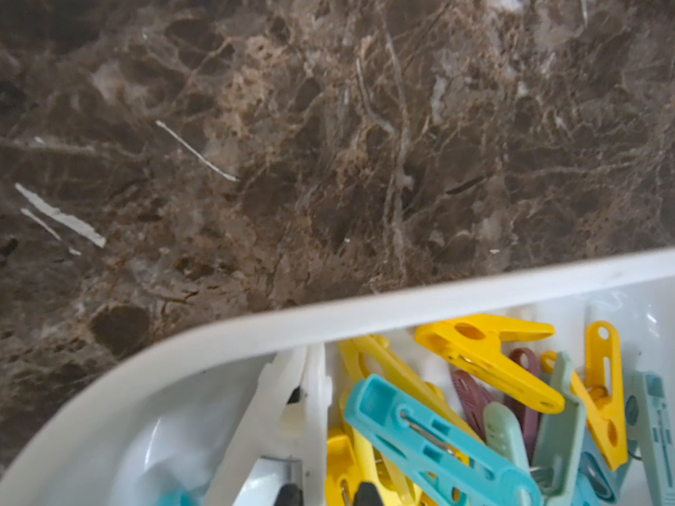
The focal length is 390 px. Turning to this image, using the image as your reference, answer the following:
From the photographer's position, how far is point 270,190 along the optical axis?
127mm

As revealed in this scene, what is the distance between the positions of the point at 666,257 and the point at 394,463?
8.4cm

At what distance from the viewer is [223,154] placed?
123mm

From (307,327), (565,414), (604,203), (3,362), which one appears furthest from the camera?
(604,203)

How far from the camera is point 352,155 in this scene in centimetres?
13.6

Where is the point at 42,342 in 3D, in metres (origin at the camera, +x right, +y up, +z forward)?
(-0.085, -0.024, 0.106)

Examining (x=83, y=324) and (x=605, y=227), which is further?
(x=605, y=227)

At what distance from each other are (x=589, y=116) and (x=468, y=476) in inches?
5.77

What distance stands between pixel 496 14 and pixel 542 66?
0.089 feet

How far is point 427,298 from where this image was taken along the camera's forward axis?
0.069 m

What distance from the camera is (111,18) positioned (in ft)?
0.376

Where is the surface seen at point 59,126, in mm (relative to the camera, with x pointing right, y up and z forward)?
(-79, 33, 109)

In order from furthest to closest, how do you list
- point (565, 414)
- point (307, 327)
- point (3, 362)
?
point (565, 414) > point (3, 362) > point (307, 327)

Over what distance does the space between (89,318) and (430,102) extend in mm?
132

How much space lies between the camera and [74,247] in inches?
4.30

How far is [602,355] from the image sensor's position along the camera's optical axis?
0.517 feet

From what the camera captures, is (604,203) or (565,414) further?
(604,203)

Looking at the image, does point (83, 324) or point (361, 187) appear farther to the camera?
point (361, 187)

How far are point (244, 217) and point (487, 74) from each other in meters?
0.105

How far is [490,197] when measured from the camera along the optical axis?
153mm

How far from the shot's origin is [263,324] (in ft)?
0.197

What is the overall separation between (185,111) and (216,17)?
2.9cm

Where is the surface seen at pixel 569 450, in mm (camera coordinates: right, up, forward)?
(80, -64, 130)
